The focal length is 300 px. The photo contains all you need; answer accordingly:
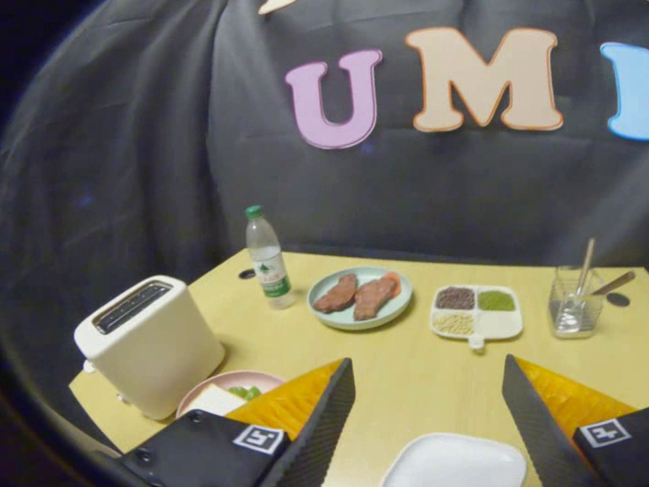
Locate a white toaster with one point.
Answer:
(150, 346)

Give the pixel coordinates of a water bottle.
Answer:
(267, 257)

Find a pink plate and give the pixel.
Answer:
[234, 381]

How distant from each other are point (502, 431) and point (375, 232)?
645 mm

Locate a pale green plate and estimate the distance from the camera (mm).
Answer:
(319,311), 583 mm

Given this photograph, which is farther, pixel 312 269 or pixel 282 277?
pixel 312 269

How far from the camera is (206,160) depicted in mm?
1003

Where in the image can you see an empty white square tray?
[454, 480]

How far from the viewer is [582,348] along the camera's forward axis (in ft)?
1.010

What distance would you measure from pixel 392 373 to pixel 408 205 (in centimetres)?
48.0

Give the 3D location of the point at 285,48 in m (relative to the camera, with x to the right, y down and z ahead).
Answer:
(-0.186, -0.645, 0.715)

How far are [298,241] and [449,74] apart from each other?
0.696m

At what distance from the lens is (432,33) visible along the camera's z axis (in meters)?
0.495

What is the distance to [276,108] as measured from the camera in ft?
2.631

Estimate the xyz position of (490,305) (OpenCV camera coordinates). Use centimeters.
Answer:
(28.7, 13.0, 46.3)

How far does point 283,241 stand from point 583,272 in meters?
0.855

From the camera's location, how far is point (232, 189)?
1016 mm

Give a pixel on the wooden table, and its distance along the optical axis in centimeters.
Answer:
(425, 381), 37.0 centimeters

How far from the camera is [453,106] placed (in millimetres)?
553

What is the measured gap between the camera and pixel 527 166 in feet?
1.704

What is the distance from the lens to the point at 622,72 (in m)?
0.285

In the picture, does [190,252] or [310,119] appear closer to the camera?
[310,119]
